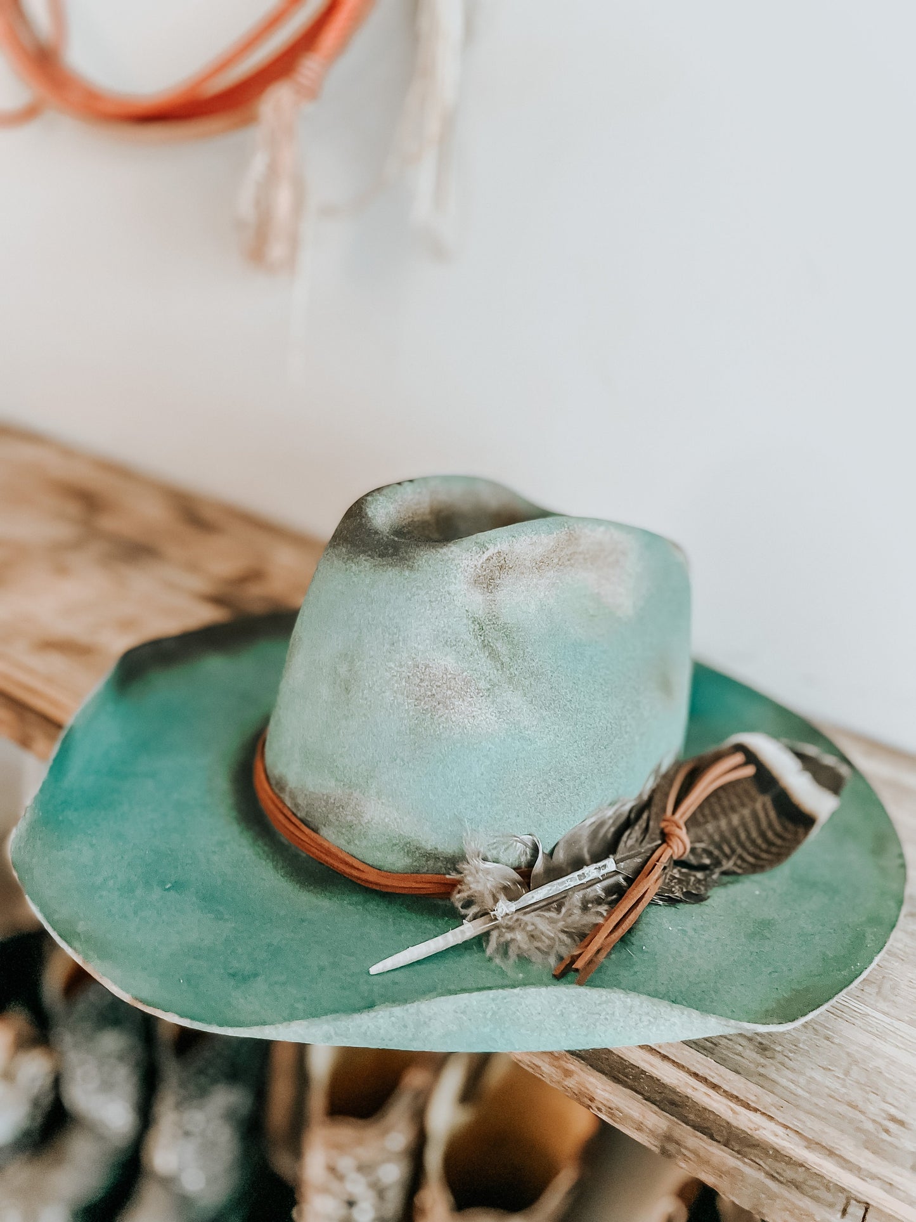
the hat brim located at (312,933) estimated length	34.9 cm.
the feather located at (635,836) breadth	5.2 cm.
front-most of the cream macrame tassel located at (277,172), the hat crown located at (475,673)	The hat crown.
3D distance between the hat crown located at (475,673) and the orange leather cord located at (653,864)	10.9 cm.
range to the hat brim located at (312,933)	52.1 cm.
